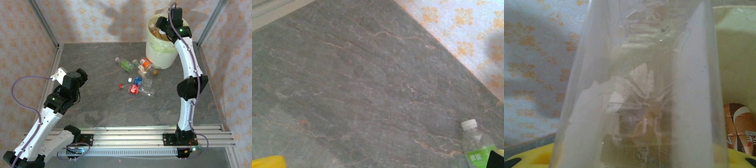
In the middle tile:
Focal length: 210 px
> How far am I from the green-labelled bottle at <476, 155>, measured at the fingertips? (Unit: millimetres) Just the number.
401
